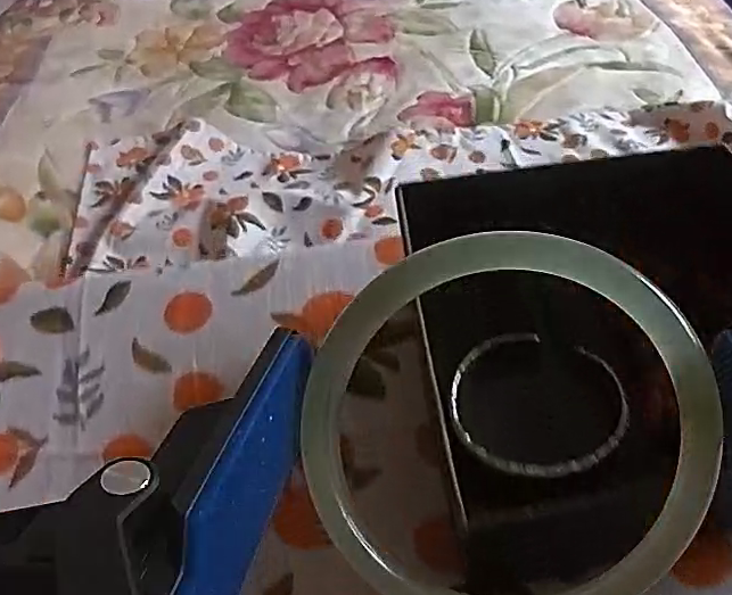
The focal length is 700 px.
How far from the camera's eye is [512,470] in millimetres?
212

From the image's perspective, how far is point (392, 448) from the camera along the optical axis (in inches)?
9.41

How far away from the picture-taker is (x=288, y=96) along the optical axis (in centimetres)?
92.5

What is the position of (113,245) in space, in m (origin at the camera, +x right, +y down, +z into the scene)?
(-0.264, -0.044, 0.697)

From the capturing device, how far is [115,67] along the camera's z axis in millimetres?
996

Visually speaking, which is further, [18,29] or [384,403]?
[18,29]

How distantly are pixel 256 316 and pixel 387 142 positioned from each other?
486mm

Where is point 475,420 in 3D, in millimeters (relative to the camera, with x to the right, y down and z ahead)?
(35, 42, 232)

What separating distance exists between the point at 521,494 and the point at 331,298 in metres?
0.12

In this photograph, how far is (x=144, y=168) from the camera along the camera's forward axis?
31.91 inches

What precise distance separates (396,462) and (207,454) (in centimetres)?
15.4

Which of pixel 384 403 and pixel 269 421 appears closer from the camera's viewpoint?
pixel 269 421

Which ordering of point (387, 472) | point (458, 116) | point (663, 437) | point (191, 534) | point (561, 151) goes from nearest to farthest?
point (191, 534) → point (663, 437) → point (387, 472) → point (561, 151) → point (458, 116)

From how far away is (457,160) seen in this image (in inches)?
30.41

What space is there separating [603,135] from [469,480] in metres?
0.66

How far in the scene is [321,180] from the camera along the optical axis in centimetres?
75.1

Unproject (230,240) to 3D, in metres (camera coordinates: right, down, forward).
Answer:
(-0.131, -0.051, 0.668)

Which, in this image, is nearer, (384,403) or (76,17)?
(384,403)

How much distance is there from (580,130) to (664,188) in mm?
580

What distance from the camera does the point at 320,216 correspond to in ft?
2.28

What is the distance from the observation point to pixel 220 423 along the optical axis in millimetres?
95

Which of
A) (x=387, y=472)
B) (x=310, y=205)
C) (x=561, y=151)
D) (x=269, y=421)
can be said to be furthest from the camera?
(x=561, y=151)

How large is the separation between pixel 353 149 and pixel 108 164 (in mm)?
314
